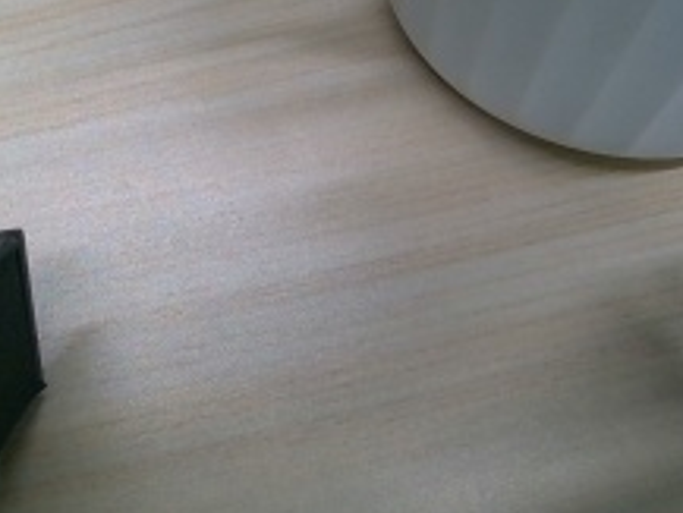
the depth at the point at (124, 130), in metres? 0.11
The point at (221, 202) is how far from the camera, in metres? 0.11
How far do you reckon the point at (316, 313) is from the point at (498, 442), in metres? 0.03
Between the point at (347, 83) and the point at (265, 385), which is nearer the lens? point at (265, 385)
